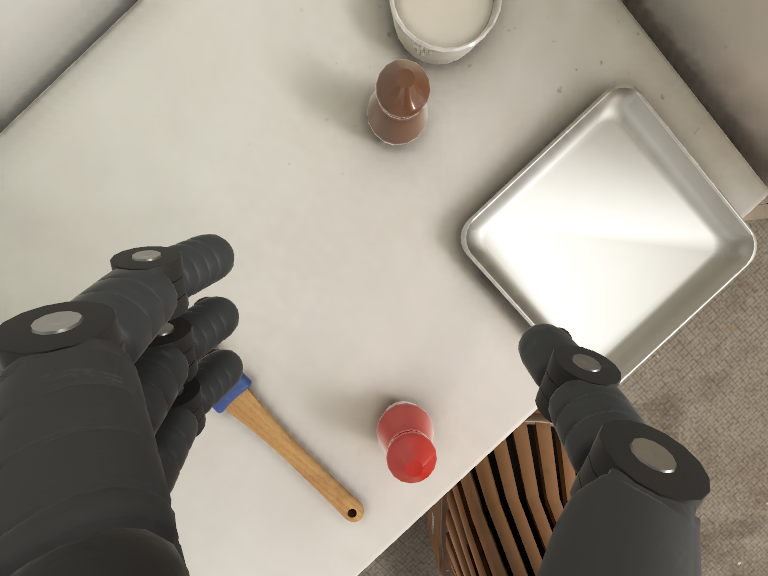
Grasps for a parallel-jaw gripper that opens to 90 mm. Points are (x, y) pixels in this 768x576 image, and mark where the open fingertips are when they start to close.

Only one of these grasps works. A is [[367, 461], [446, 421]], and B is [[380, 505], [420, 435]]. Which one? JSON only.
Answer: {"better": "A", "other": "finger_hits_object"}

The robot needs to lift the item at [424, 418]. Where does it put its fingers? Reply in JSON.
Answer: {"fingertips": [[370, 449], [444, 430]]}

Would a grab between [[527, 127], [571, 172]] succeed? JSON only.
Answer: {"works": true}

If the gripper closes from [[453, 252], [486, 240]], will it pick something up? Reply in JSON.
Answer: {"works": true}

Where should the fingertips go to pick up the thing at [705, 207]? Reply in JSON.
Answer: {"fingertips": [[511, 328], [540, 301]]}

